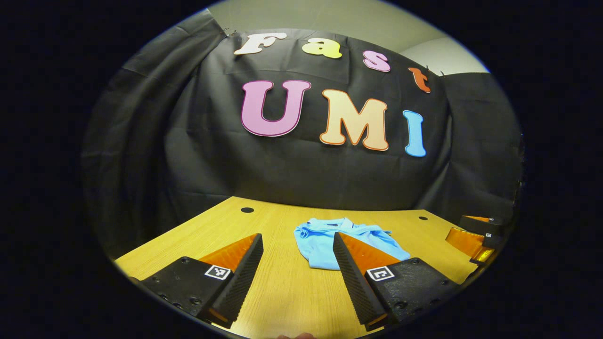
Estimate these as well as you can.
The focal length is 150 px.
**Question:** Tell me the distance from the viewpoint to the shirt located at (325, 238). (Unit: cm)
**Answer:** 41.3 centimeters

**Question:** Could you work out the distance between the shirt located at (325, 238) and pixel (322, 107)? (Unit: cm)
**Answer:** 57.6 centimeters

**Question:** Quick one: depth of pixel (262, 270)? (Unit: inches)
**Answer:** 9.5 inches

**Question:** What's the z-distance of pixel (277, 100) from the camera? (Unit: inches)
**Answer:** 23.2 inches

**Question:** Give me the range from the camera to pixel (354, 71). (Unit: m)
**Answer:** 0.569 meters

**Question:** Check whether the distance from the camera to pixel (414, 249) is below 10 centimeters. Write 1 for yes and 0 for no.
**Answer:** 0

